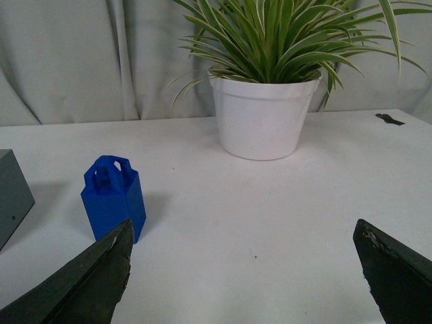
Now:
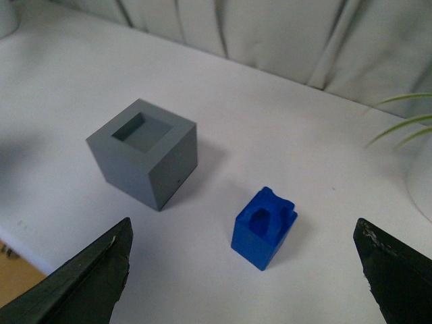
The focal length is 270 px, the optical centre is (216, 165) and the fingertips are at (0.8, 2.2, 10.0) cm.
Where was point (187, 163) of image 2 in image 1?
[18, 194]
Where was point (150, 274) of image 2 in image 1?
out of view
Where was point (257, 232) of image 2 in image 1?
[105, 193]
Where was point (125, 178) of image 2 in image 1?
out of view
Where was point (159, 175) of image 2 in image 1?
out of view
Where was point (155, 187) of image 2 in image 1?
out of view
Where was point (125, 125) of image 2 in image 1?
out of view
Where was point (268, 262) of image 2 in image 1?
[139, 233]
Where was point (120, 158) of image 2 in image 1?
out of view
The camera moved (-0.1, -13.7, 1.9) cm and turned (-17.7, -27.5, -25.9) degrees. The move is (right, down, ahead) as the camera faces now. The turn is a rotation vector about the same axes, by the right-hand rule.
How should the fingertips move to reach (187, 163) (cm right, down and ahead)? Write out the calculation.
Same point in image 1: (18, 194)
Lens distortion: small
Corrected for the turn = (18, 194) rotated by (17.7, 27.5, 25.9) degrees = (190, 62)
Shift in y = 62 - 163 = -101 px
Pixels from centre = 62 - 165 = -103 px
Depth = (focal length · move down - pixels from centre · move ahead) / shift = (270 · (-13.7) - (-103) · 1.9) / (-101) = (-3699 - (-195.7)) / (-101) = -3503.3 / (-101) = 34.7 cm
Right of the camera = (x - centre x) · depth / focal length = (187 - 216) · 34.7 / 270 = -3.7 cm
Down from the camera = (y - centre y) · depth / focal length = (163 - 165) · 34.7 / 270 = -0.3 cm
Offset = (right, down, depth) - fingertips = (-3.7, -0.3, 34.7) - (0.8, 2.2, 10.0) = (-4.5, -2.5, 24.7) cm
Between the fingers? no
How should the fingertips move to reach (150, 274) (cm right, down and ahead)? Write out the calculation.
Same point in image 1: out of view, so can't triangulate
Depth ≈ 28.6 cm
Right of the camera ≈ -7.1 cm
Down from the camera ≈ 11.7 cm
Offset = (right, down, depth) - fingertips = (-7.1, 11.7, 28.6) - (0.8, 2.2, 10.0) = (-7.9, 9.5, 18.6) cm
Between the fingers? no
